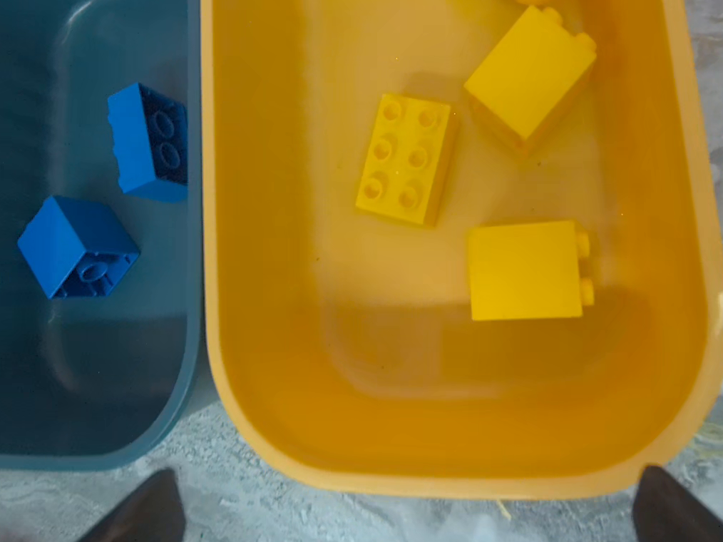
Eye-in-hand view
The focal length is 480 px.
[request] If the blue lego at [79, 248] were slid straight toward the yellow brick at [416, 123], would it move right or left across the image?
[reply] right
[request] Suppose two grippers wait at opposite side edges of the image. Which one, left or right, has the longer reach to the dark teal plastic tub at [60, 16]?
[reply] right
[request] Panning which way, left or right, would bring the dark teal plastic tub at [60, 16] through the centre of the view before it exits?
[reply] left
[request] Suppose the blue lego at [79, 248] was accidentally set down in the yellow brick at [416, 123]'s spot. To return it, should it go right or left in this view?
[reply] left
